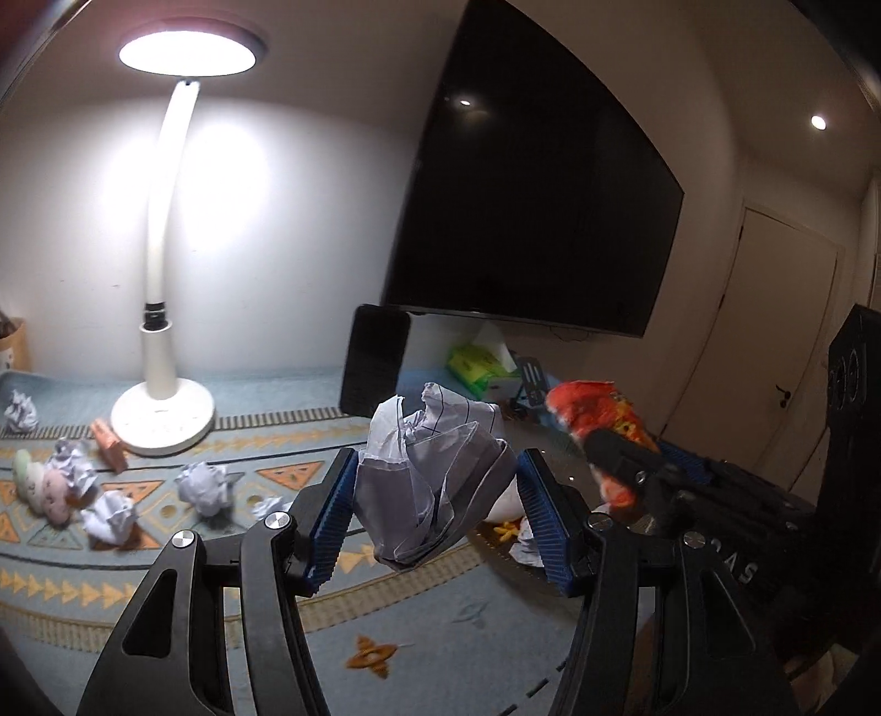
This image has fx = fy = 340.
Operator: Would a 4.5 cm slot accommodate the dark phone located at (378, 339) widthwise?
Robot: No.
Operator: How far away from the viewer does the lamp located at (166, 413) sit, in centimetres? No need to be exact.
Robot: Around 32 cm.
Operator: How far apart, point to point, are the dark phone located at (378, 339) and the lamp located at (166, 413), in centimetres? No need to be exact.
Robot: Around 30 cm.
